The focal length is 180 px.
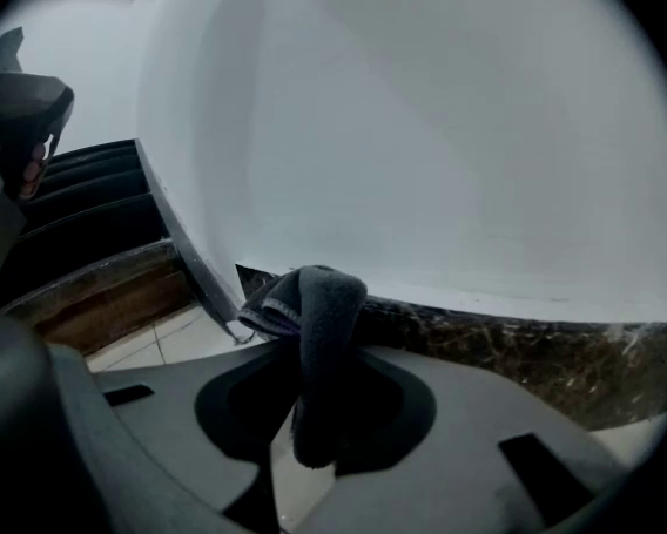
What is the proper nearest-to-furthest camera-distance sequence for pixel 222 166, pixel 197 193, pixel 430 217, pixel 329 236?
1. pixel 430 217
2. pixel 329 236
3. pixel 222 166
4. pixel 197 193

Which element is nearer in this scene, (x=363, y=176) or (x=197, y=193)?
(x=363, y=176)

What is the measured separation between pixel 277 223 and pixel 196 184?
222 mm

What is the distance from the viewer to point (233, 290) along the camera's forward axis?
274 millimetres

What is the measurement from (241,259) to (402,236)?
0.687ft

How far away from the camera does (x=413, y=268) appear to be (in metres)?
0.115

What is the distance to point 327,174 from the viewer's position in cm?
12.1

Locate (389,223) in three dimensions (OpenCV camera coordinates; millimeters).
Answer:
(37, -28, 112)

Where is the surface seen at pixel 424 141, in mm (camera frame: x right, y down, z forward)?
(54, -70, 81)

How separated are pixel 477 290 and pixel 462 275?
0.049 feet

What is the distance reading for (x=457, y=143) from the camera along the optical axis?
2.88 inches

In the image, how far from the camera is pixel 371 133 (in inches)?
3.67

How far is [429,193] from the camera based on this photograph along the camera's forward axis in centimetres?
9.3

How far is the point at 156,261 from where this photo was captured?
272 mm

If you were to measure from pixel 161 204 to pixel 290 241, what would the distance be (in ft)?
1.650

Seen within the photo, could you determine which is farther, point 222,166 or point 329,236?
point 222,166

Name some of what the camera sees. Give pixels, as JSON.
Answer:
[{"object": "dark cloth", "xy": [323, 301]}, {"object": "dark baseboard", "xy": [506, 340]}]

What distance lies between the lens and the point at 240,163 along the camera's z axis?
164mm
